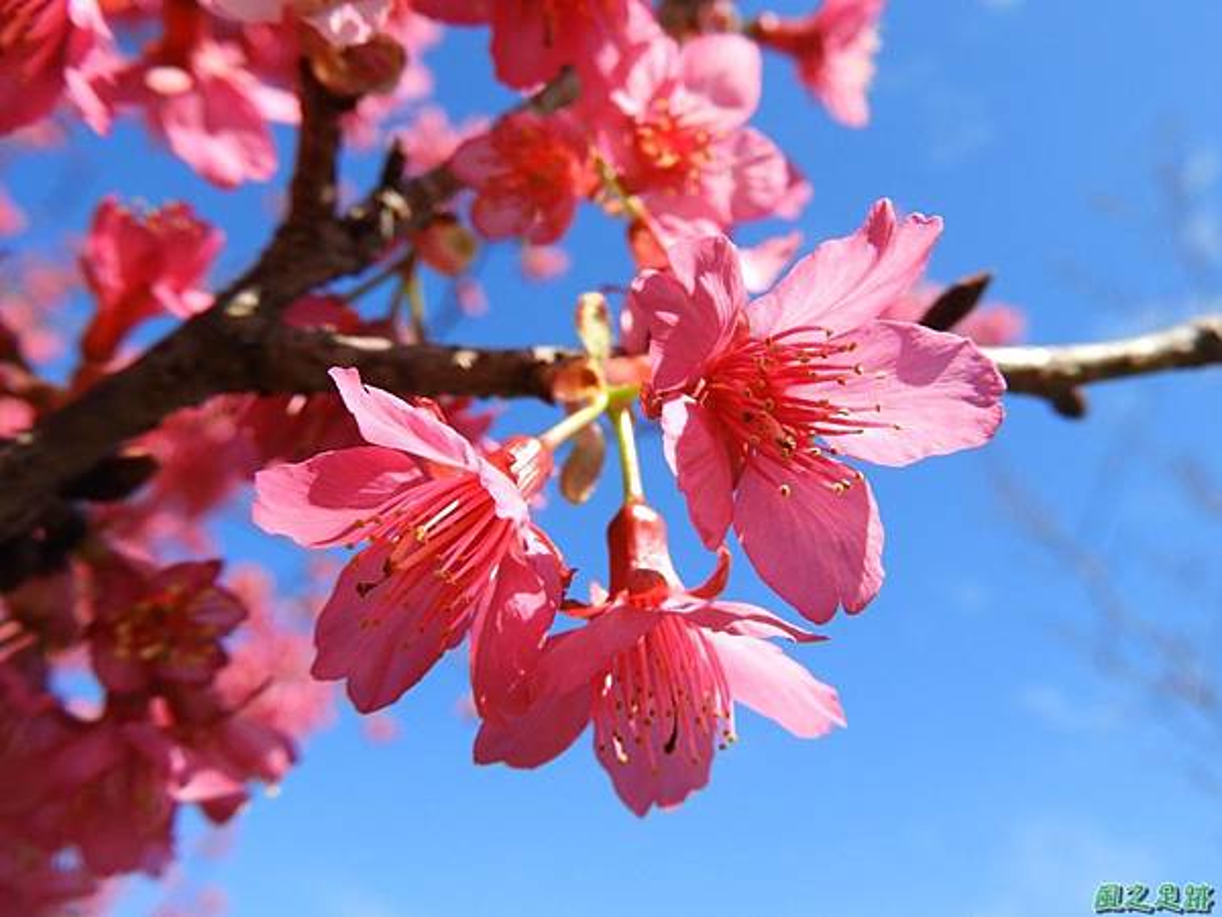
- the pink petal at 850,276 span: 0.6 inches
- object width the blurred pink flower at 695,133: 0.8 inches
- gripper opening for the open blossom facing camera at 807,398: 1.1 inches
